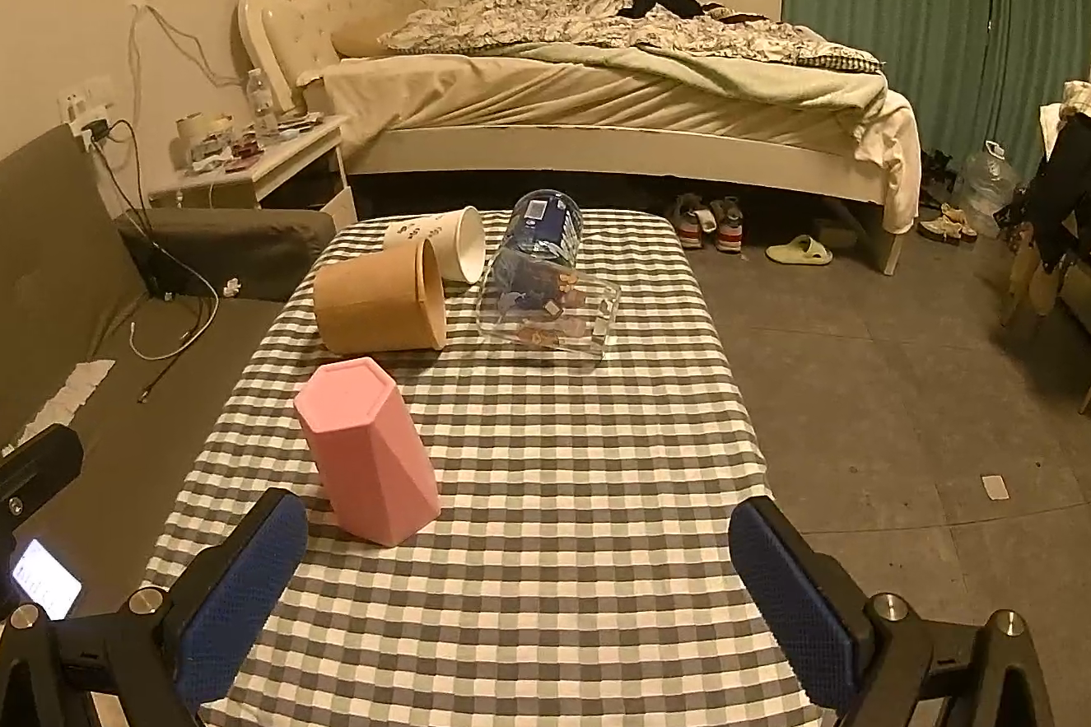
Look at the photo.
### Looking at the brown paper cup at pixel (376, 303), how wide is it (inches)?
I'd say 2.8 inches.

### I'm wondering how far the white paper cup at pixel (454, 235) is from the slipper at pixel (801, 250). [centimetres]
Straight line: 142.2 centimetres.

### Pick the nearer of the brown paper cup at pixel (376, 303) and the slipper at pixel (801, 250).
The brown paper cup.

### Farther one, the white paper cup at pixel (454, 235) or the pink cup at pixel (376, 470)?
The white paper cup sits farther back.

